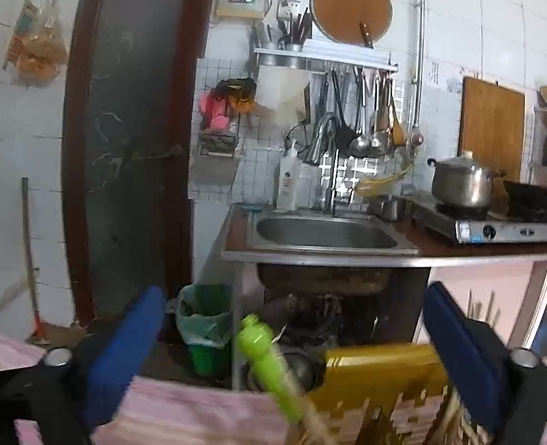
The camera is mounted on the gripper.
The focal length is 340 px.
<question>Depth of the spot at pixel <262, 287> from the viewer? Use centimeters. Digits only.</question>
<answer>118.6</answer>
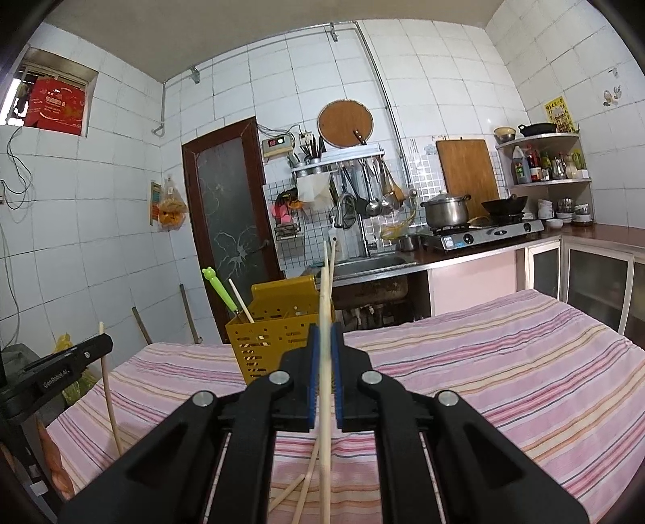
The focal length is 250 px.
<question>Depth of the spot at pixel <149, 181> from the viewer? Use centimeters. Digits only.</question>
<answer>149.5</answer>
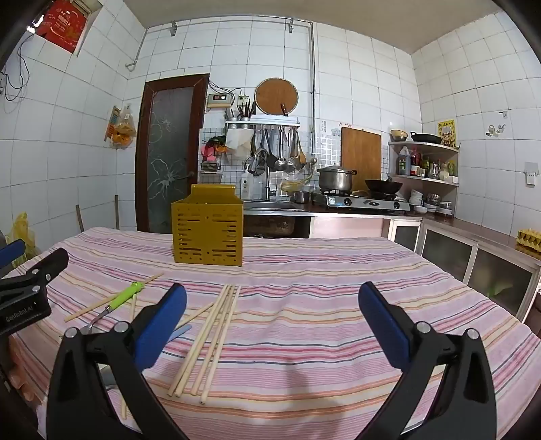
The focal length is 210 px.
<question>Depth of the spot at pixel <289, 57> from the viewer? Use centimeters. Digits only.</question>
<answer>147.7</answer>
